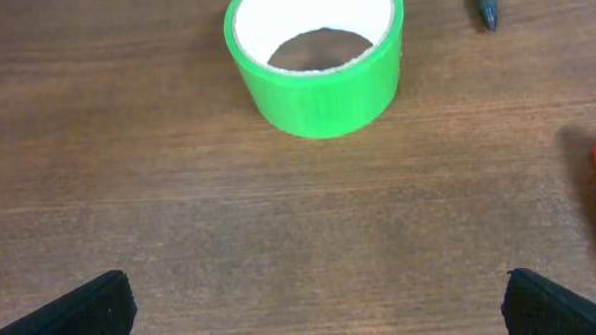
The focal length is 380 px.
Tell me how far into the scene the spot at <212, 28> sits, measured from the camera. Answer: Around 10.3 inches
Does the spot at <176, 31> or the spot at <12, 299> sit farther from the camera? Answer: The spot at <176, 31>
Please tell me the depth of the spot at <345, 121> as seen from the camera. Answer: Around 7.8 inches
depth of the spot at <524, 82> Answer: Around 8.0 inches
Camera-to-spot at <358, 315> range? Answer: Around 6.7 inches
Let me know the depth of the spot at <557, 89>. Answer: Around 7.8 inches
